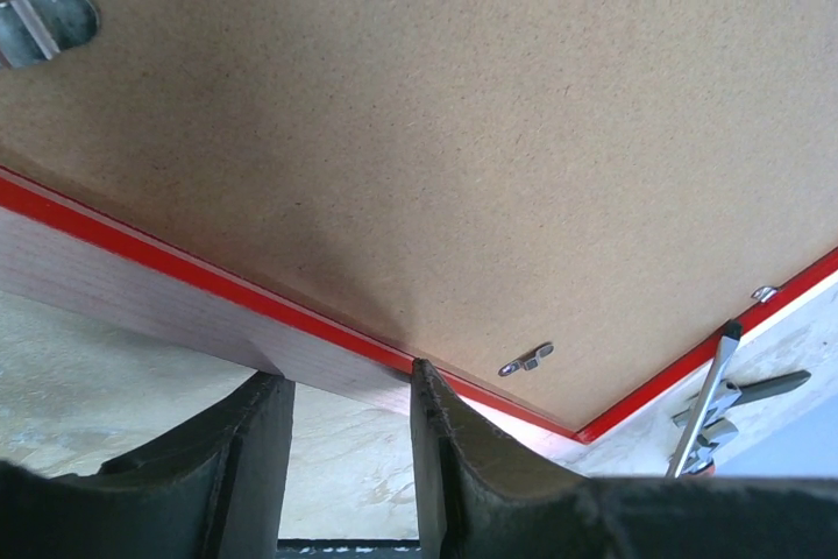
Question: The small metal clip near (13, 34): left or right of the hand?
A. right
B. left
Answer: B

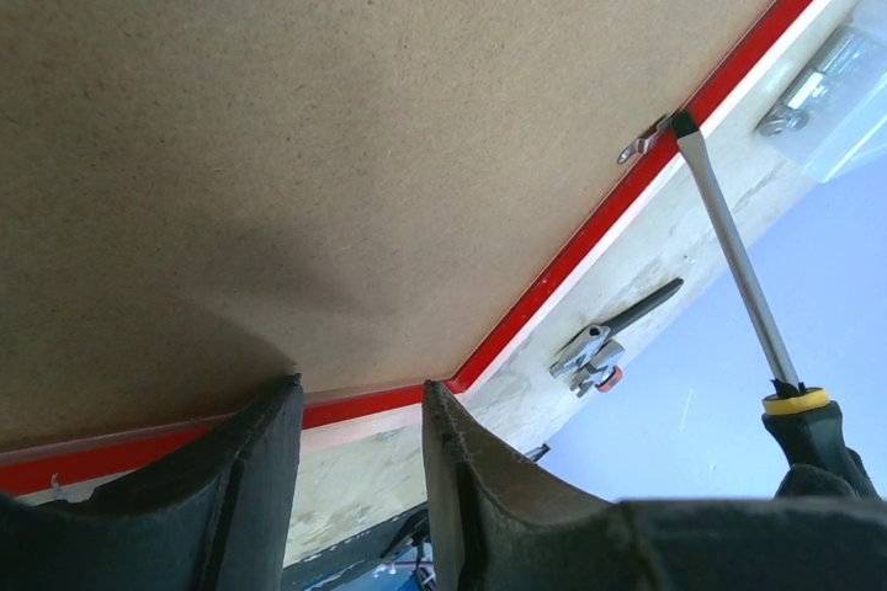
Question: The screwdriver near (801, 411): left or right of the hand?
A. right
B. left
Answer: A

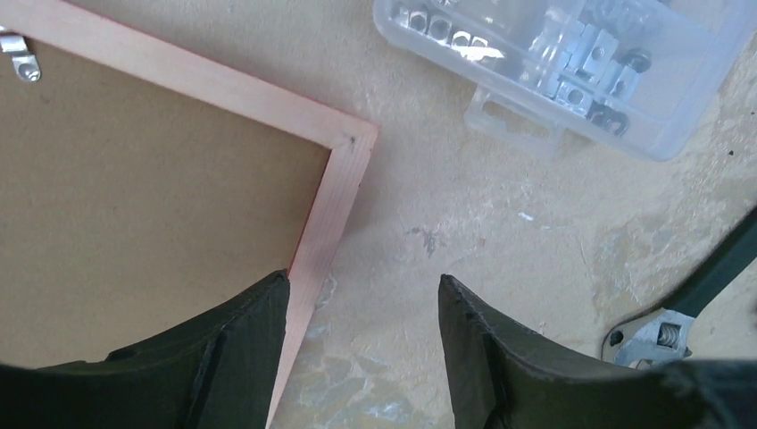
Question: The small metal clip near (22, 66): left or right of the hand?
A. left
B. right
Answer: A

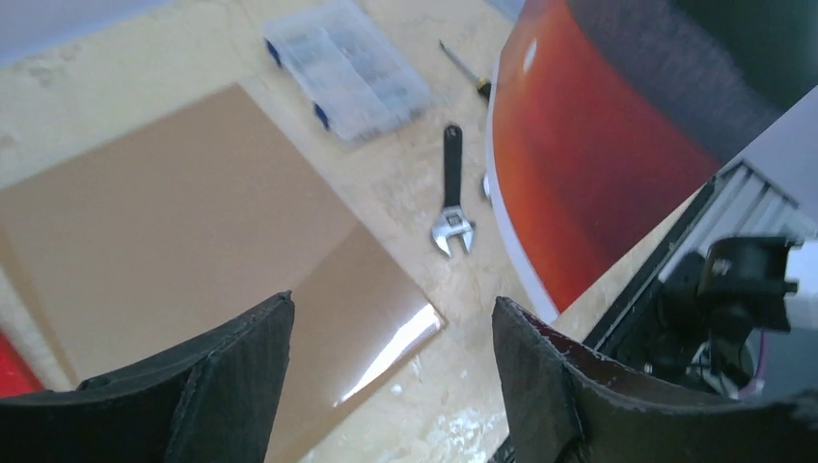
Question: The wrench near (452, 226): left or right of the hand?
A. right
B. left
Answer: A

